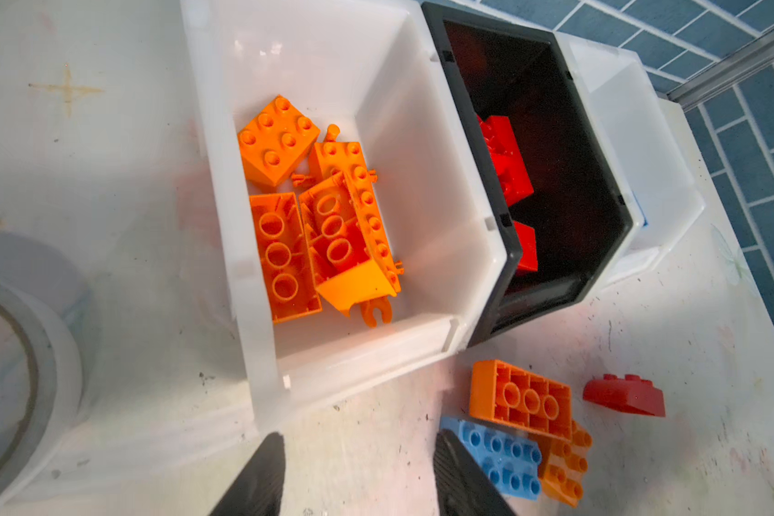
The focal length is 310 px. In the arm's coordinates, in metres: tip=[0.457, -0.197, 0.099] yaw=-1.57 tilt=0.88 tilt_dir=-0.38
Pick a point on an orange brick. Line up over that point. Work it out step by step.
Orange brick: at (294, 300)
Spot straight below the gripper: (313, 415)
Error right in the picture ≈ -0.009 m
Error up in the picture ≈ 0.052 m
Picture right, in the arm's axes = (cos(yaw), sin(yaw)) = (cos(-1.57), sin(-1.57)) = (0.001, -1.000)
Picture up, in the arm's axes = (-sin(yaw), cos(yaw)) = (1.000, 0.001)
Move = error right × picture right + error up × picture up = -0.009 × (0.001, -1.000) + 0.052 × (1.000, 0.001) = (0.052, 0.009) m
Goal = tip + move = (0.457, -0.197) + (0.052, 0.009) = (0.509, -0.188) m
Distance to move = √(0.052² + 0.009²) = 0.053 m
Already lined up (within 0.02 m)? 0.053 ≥ 0.02, so no
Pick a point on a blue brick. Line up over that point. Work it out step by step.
Blue brick: at (504, 454)
Spot straight below the gripper: (313, 415)
Error right in the picture ≈ 0.125 m
Error up in the picture ≈ -0.027 m
Picture right, in the arm's axes = (cos(yaw), sin(yaw)) = (cos(-1.57), sin(-1.57)) = (0.001, -1.000)
Picture up, in the arm's axes = (-sin(yaw), cos(yaw)) = (1.000, 0.001)
Move = error right × picture right + error up × picture up = 0.125 × (0.001, -1.000) + (-0.027) × (1.000, 0.001) = (-0.027, -0.125) m
Goal = tip + move = (0.457, -0.197) + (-0.027, -0.125) = (0.430, -0.322) m
Distance to move = √((-0.027)² + (-0.125)²) = 0.128 m
Already lined up (within 0.02 m)? 0.128 ≥ 0.02, so no
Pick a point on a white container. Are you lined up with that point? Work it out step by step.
White container: at (328, 44)
Spot straight below the gripper: (313, 415)
Error right in the picture ≈ -0.008 m (as if seen from straight overhead; perspective puts the point's pixel right of the landing spot)
Error up in the picture ≈ 0.176 m
Picture right, in the arm's axes = (cos(yaw), sin(yaw)) = (cos(-1.57), sin(-1.57)) = (0.001, -1.000)
Picture up, in the arm's axes = (-sin(yaw), cos(yaw)) = (1.000, 0.001)
Move = error right × picture right + error up × picture up = -0.008 × (0.001, -1.000) + 0.176 × (1.000, 0.001) = (0.176, 0.008) m
Goal = tip + move = (0.457, -0.197) + (0.176, 0.008) = (0.633, -0.189) m
Distance to move = √(0.176² + 0.008²) = 0.176 m
Lined up (within 0.02 m)? 0.176 ≥ 0.02, so no
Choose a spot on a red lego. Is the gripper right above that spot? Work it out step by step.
Red lego: at (630, 395)
Spot straight below the gripper: (313, 415)
Error right in the picture ≈ 0.245 m
Error up in the picture ≈ 0.001 m
Picture right, in the arm's axes = (cos(yaw), sin(yaw)) = (cos(-1.57), sin(-1.57)) = (0.001, -1.000)
Picture up, in the arm's axes = (-sin(yaw), cos(yaw)) = (1.000, 0.001)
Move = error right × picture right + error up × picture up = 0.245 × (0.001, -1.000) + 0.001 × (1.000, 0.001) = (0.001, -0.245) m
Goal = tip + move = (0.457, -0.197) + (0.001, -0.245) = (0.458, -0.442) m
Distance to move = √(0.001² + (-0.245)²) = 0.245 m
Lined up (within 0.02 m)? 0.245 ≥ 0.02, so no
